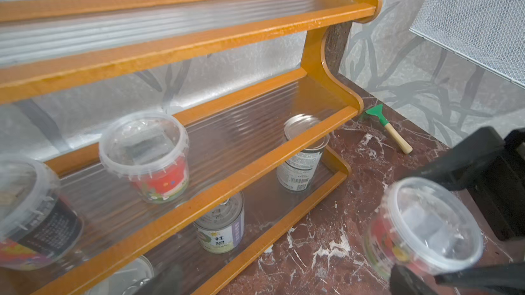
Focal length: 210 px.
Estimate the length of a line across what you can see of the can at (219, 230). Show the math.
Actual size ≈ 7.5 cm
Opposite edges: (200, 243), (243, 214)
Size in the image = √((243 - 200)² + (243 - 214)²) = 52 px
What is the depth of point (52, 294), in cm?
16.2
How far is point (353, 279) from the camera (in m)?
0.35
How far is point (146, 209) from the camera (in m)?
0.22
